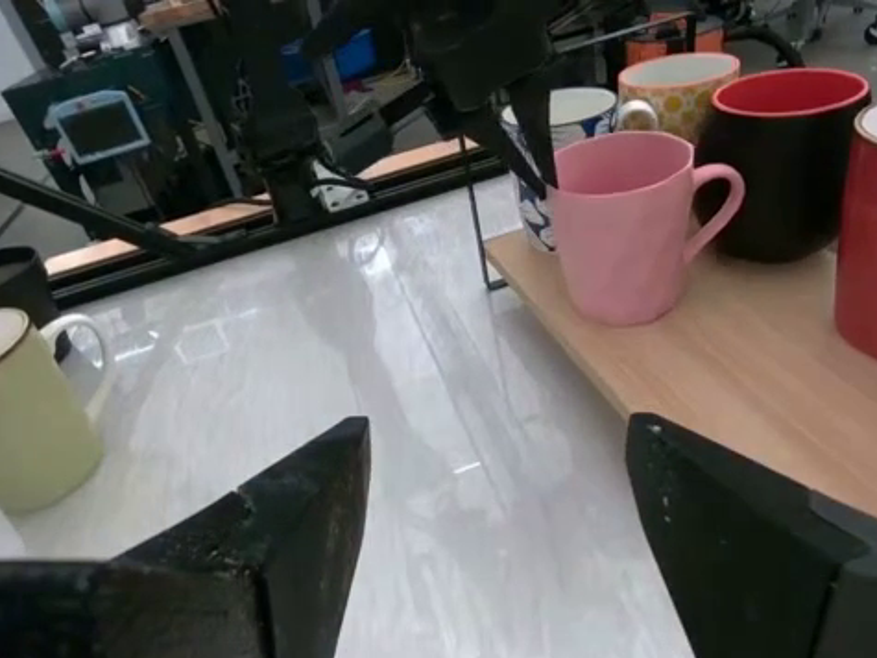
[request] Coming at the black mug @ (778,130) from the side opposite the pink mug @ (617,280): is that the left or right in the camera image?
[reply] right
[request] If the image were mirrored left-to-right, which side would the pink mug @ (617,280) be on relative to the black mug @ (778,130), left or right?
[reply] right
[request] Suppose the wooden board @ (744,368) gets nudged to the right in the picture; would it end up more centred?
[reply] no
